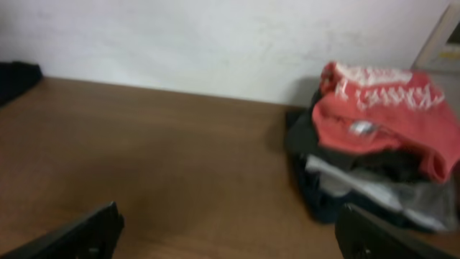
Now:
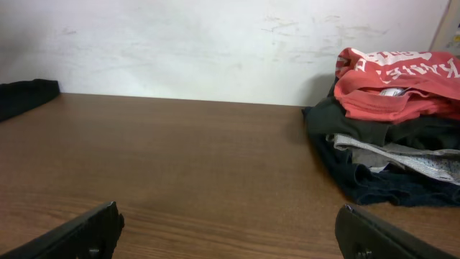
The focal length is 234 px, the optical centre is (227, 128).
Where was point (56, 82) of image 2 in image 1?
[37, 66]
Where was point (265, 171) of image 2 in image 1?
[242, 184]
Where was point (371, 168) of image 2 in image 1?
[335, 193]
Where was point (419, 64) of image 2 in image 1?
[397, 87]
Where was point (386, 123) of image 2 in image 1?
[354, 153]
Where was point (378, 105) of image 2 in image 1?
[348, 138]
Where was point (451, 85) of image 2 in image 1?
[416, 123]
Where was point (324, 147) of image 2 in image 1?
[298, 163]
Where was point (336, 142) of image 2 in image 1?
[307, 166]
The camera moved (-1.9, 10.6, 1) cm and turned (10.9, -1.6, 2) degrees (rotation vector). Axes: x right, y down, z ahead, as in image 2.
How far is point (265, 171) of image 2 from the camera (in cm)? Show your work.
Match in image 1: (242, 184)
Lens distortion: small
Corrected for the turn = (242, 184) rotated by (-10.9, 1.6, -2) degrees = (253, 233)
Parallax in y = 233 - 171 = 62 px
Pixels from centre = 233 - 128 = 105 px
Depth = (focal length * move down - pixels from centre * move ahead) / parallax = (234 * 10.6 - 105 * 1) / 62 = (2480.4 - 105) / 62 = 2375.4 / 62 = 38.3 cm
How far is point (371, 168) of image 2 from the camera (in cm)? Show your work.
Match in image 1: (335, 193)
Lens distortion: small
Corrected for the turn = (335, 193) rotated by (-10.9, 1.6, -2) degrees = (355, 241)
Parallax in y = 241 - 168 = 73 px
Pixels from centre = 241 - 128 = 113 px
Depth = (focal length * move down - pixels from centre * move ahead) / parallax = (234 * 10.6 - 113 * 1) / 73 = (2480.4 - 113) / 73 = 2367.4 / 73 = 32.4 cm
